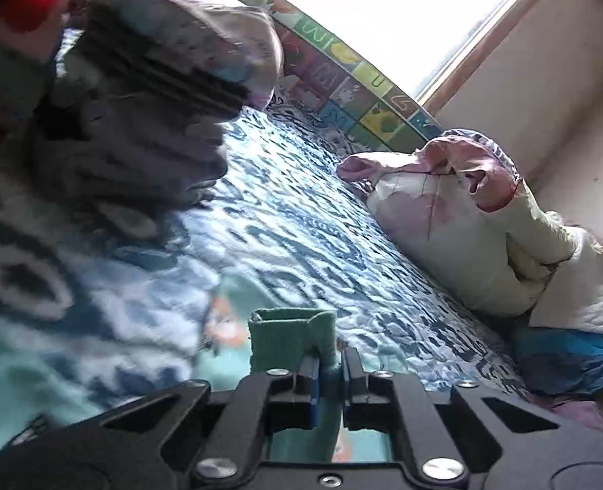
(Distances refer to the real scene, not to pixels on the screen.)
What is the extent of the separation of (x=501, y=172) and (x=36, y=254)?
0.899 metres

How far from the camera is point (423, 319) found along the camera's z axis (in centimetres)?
68.3

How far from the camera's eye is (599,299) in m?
0.863

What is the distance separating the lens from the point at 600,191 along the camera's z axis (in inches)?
55.65

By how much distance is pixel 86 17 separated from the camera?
253 millimetres

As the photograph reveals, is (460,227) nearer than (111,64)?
No

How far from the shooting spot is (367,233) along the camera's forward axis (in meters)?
0.917

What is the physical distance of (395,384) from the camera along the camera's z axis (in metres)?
0.093

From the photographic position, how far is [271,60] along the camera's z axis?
348 millimetres

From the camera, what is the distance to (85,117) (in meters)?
0.298

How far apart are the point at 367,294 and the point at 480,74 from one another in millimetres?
1554

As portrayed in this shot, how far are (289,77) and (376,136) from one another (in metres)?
0.494

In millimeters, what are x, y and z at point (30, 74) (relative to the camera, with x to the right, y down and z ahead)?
(-244, -154, 252)

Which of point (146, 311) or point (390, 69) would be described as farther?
point (390, 69)

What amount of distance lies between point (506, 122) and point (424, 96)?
469 millimetres

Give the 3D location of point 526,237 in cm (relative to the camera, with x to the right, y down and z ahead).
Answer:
(57.3, -2.8, 86.2)

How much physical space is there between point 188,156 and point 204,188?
0.316ft

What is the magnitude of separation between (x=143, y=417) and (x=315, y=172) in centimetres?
103.0

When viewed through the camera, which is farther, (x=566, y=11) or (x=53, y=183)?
(x=566, y=11)

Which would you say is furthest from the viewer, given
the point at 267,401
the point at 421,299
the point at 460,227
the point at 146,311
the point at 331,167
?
the point at 331,167

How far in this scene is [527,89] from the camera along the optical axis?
1.611 m

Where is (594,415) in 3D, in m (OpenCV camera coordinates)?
(0.697, 0.403, 0.651)

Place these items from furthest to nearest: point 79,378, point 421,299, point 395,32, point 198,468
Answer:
point 395,32, point 421,299, point 79,378, point 198,468
